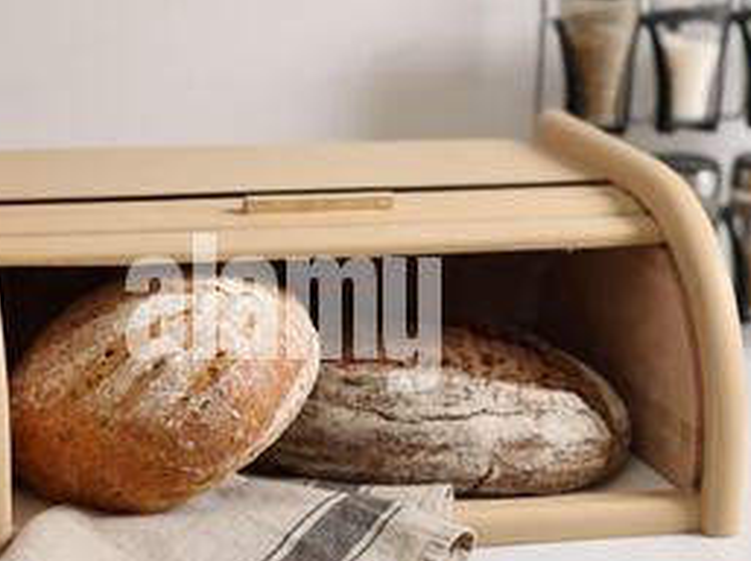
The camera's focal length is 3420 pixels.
Question: At what distance from the camera does the wooden bread box at [334, 200] appear? Answer in cm.
Answer: 166 cm

Question: Length of the straight line joining the wooden bread box at [334, 200] and the floured bread loaf at [463, 422]? Answer in cm.
Answer: 13 cm

Question: I need to know which is nearer the camera, pixel [83, 498] or the glass spice jar at [600, 36].
Answer: pixel [83, 498]

Question: Roughly how far is the wooden slat lid at [261, 170] from the glass spice jar at [600, 36] in the actual scene? Answer in cm.
Answer: 30 cm

Question: From the camera's point of view, is pixel [214, 83] or the floured bread loaf at [463, 422] farther away?
Answer: pixel [214, 83]

Question: How far is the wooden slat lid at [261, 170] from me, looking through this camera? Answer in cm.
Answer: 174 cm

Question: How far is it from pixel [454, 451] over to pixel [162, 255]? Answer in cm.
Answer: 18 cm

Question: Looking at this photo, what's the depth of pixel [162, 255]? Answer in cm.
Answer: 162 cm

